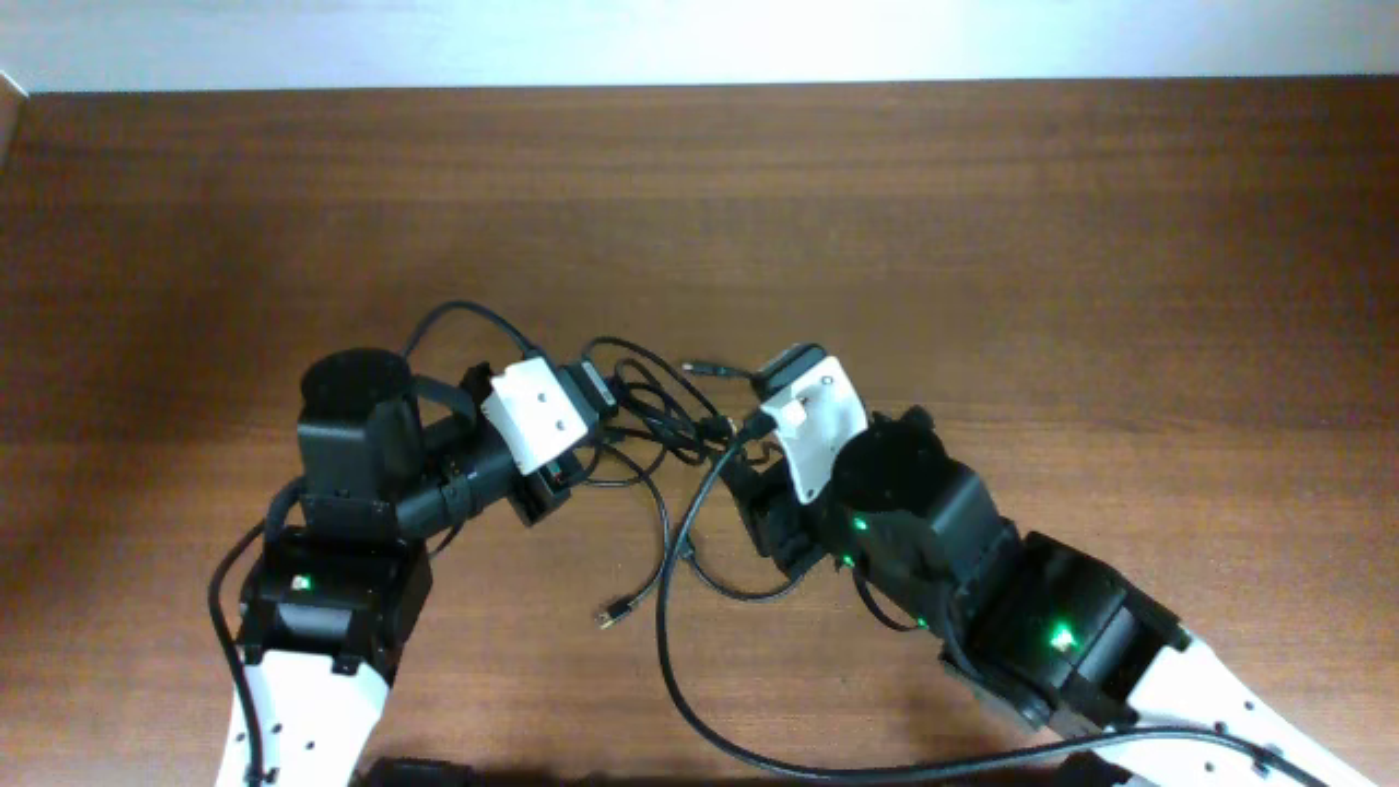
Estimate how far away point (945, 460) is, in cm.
46.3
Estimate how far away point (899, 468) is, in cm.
47.1
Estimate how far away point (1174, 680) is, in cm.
44.9
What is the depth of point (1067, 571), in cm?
48.0
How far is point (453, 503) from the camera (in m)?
0.594
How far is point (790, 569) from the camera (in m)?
0.599
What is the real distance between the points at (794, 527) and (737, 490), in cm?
4.0
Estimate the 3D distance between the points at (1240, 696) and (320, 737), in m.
0.424
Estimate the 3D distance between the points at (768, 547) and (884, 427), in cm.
16.0
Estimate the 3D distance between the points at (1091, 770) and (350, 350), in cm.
56.4
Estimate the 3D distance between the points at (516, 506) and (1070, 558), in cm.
34.7
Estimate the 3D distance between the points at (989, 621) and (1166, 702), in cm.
8.7
